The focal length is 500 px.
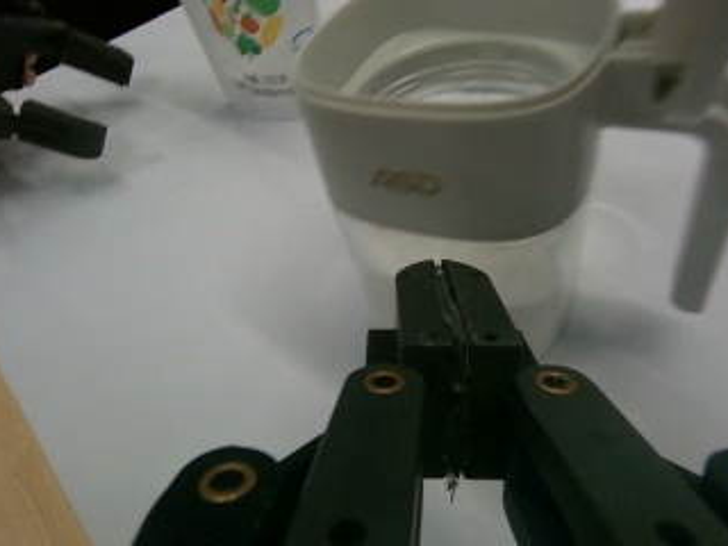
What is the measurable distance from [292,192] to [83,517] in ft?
0.55

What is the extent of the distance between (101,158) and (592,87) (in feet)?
1.04

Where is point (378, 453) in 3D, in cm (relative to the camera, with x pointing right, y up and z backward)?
(0.2, -2.1, -5.8)

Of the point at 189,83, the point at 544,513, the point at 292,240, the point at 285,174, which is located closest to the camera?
the point at 544,513

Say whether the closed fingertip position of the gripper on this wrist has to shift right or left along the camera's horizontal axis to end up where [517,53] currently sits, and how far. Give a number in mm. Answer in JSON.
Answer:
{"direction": "right", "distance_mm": 31}

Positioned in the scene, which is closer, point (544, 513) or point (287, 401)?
point (544, 513)

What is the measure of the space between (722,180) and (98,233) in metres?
0.28

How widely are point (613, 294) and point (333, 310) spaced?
0.11 metres

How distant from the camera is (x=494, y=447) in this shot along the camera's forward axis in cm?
7.7

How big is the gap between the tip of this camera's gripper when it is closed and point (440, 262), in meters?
0.01

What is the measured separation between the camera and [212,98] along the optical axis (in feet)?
1.15

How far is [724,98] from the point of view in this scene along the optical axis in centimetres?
10.3

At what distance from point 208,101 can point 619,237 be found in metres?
0.28

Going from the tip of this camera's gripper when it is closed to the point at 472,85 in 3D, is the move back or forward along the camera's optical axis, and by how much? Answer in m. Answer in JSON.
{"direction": "forward", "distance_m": 0.049}

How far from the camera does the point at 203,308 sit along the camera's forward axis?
22.4cm

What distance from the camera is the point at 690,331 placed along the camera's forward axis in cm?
16.4

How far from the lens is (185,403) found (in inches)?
7.65

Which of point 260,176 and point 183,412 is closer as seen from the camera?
point 183,412

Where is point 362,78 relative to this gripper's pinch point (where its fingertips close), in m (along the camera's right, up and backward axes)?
(-0.016, 0.065, -0.038)

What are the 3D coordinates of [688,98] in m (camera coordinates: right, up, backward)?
(0.065, 0.035, -0.095)

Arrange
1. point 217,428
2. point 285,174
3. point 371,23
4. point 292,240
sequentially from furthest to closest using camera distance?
point 285,174
point 292,240
point 217,428
point 371,23

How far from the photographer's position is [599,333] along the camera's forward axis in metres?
0.17

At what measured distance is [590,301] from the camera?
0.18 meters

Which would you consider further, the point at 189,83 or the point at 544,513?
the point at 189,83

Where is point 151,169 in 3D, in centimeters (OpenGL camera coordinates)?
(-12.8, 6.3, -30.7)

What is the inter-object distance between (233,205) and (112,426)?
0.400 feet

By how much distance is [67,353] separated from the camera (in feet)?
0.74
